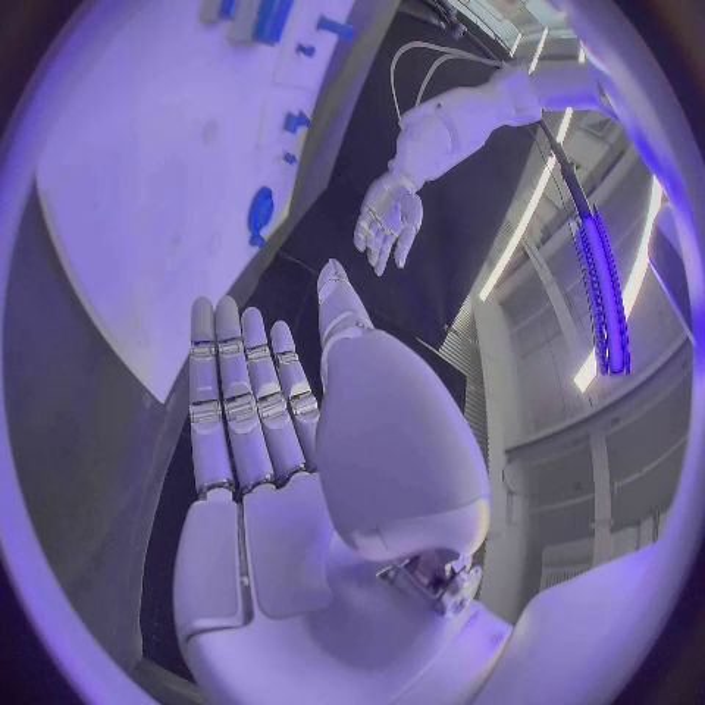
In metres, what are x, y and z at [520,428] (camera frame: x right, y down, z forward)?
(1.751, 0.611, 1.483)

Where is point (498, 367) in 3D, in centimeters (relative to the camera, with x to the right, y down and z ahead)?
(148.5, 12.3, 159.9)

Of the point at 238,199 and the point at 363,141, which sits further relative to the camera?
the point at 363,141

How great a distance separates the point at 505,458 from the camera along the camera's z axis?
1.239 meters

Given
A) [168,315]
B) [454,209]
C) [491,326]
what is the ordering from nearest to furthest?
[168,315]
[454,209]
[491,326]

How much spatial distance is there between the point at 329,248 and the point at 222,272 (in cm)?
71.4

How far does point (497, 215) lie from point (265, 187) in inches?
45.64

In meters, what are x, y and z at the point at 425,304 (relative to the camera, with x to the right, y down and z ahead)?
(0.458, -0.220, 1.086)

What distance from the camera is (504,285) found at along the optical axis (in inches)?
85.73

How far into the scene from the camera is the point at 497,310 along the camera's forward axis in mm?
2080

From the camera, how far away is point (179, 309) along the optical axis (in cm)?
17.8

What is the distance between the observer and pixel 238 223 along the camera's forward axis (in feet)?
0.755

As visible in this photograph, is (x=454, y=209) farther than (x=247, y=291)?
Yes

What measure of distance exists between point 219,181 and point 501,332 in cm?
263.6

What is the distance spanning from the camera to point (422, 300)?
1071 millimetres

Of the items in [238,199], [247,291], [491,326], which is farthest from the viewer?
[491,326]

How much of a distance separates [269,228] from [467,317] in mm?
1766

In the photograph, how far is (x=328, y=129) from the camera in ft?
1.252

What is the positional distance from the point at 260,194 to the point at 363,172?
2.074 feet

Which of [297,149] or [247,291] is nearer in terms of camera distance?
[297,149]

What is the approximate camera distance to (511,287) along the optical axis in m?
2.082

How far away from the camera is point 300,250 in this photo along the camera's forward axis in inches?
34.52

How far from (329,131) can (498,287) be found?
2.886 m
